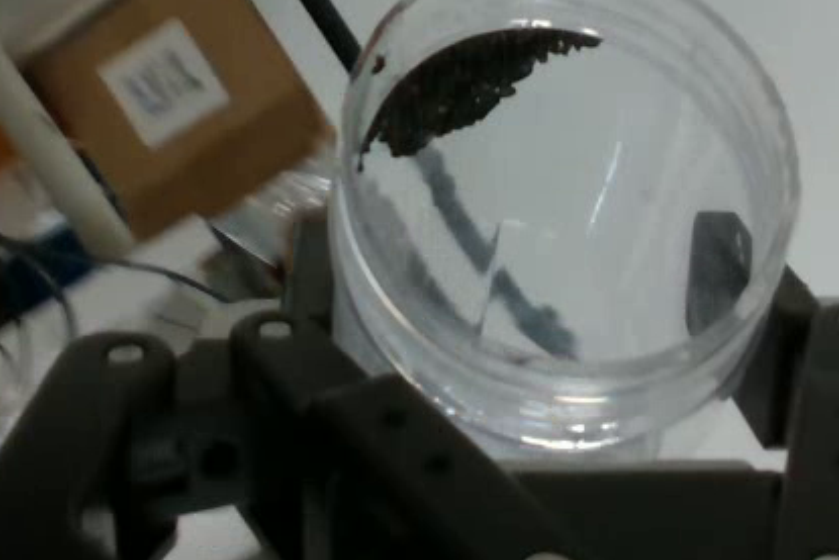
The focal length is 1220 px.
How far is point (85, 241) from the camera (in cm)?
101.0
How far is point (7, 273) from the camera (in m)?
1.11
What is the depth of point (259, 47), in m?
1.16
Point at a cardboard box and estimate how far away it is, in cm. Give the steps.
Location: (174, 85)
Endpoints: (114, 3), (243, 194)
Apparent span = √((243 − 114)² + (194 − 3)²) = 230 px
Actual span ≈ 22.4 cm
Distance from the camera = focal length × actual span / apparent span = 1220 × 22.4 / 230 = 118.8 cm
